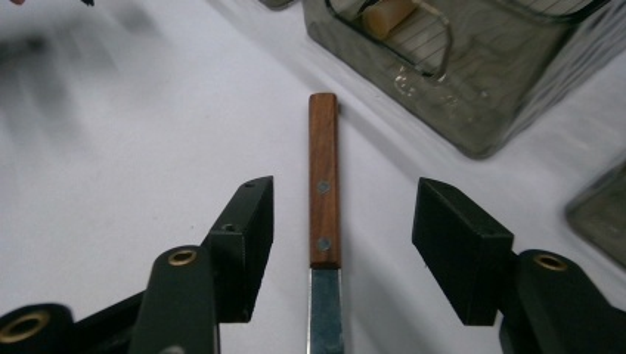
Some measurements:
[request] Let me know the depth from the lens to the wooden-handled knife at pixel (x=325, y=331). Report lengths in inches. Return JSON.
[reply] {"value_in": 4.9}
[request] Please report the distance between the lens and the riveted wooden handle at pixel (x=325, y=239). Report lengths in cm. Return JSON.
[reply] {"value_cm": 13.8}
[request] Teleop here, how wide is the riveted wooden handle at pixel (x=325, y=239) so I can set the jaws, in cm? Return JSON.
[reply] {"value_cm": 1.3}
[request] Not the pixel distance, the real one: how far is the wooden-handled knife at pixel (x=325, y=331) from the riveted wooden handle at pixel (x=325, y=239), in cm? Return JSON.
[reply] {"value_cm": 3.6}
